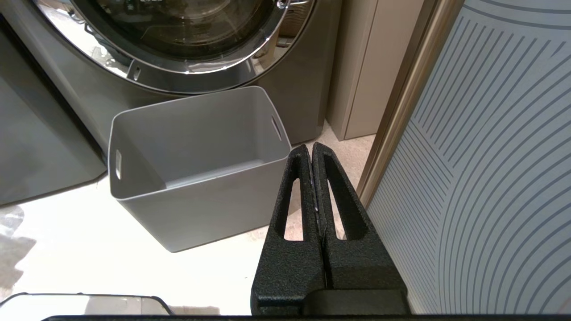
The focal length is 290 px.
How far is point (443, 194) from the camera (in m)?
0.427
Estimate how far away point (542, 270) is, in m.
0.295
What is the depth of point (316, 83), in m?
0.792
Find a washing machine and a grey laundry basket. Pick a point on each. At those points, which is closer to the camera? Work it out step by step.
Washing machine: pixel (130, 54), depth ~ 57.6 cm
Grey laundry basket: pixel (201, 147), depth ~ 81.3 cm
Depths: 57.6 < 81.3
Answer: washing machine
